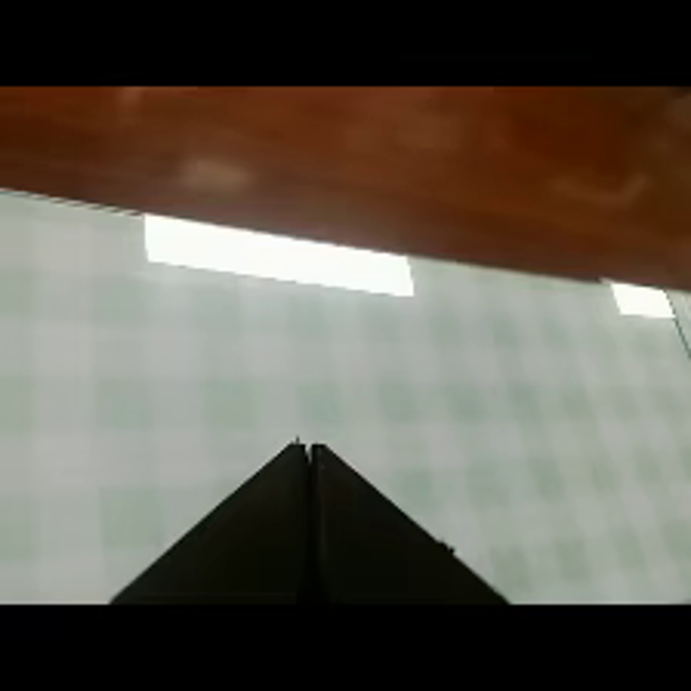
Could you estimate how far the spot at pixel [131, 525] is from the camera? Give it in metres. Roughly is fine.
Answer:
0.46 metres
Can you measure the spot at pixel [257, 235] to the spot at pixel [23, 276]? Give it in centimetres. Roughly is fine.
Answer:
19 centimetres
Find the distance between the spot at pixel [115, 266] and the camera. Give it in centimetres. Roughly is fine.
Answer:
52 centimetres
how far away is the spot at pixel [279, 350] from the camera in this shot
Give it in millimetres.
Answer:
566 millimetres
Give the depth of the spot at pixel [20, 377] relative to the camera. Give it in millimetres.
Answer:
458 millimetres
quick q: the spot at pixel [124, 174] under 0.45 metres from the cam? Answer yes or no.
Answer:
No
